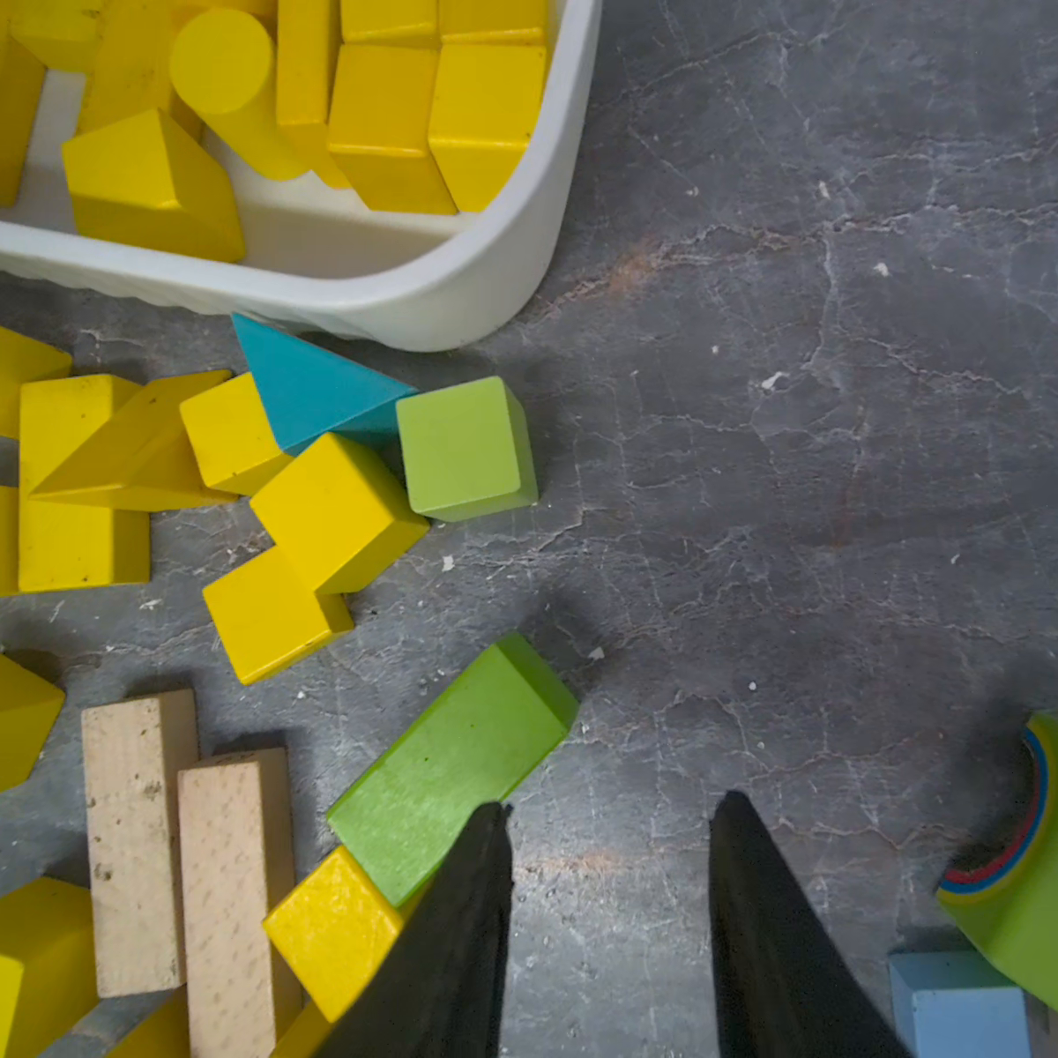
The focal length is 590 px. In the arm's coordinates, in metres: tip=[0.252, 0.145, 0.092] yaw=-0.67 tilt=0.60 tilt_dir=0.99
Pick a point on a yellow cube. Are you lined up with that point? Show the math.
Yellow cube: pixel (331, 925)
Spot straight below the gripper: (623, 734)
Gap right in the image ≈ -0.073 m
Gap up in the image ≈ -0.039 m
Image right, in the arm's axes = (cos(yaw), sin(yaw)) = (cos(-0.67), sin(-0.67)) = (0.784, -0.621)
Image up, in the arm's axes = (-sin(yaw), cos(yaw)) = (0.621, 0.784)
Move = gap right × image right + gap up × image up = -0.073 × (0.784, -0.621) + (-0.039) × (0.621, 0.784) = (-0.081, 0.015) m
New position = tip + move = (0.252, 0.145) + (-0.081, 0.015) = (0.171, 0.160) m
Distance to move = √((-0.081)² + 0.015²) = 0.082 m
Lined up (within 0.02 m)? 0.082 ≥ 0.02, so no
